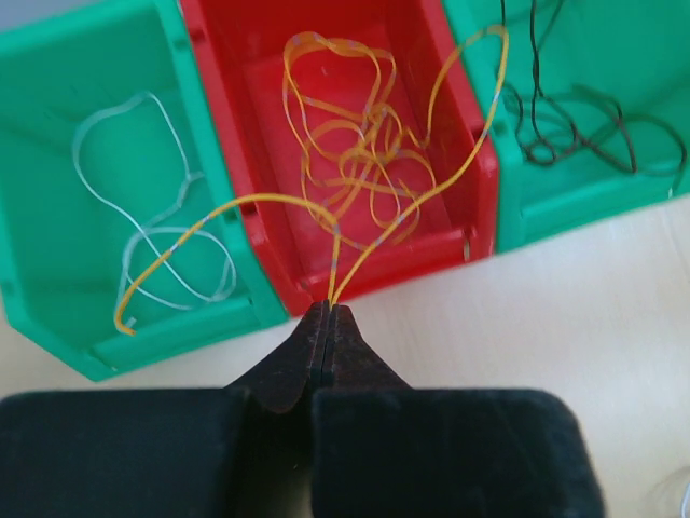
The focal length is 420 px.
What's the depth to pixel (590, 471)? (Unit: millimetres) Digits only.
31
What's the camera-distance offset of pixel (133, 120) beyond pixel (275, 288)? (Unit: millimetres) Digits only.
61
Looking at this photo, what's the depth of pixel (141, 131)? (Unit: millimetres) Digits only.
277
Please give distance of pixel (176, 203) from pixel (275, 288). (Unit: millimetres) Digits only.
107
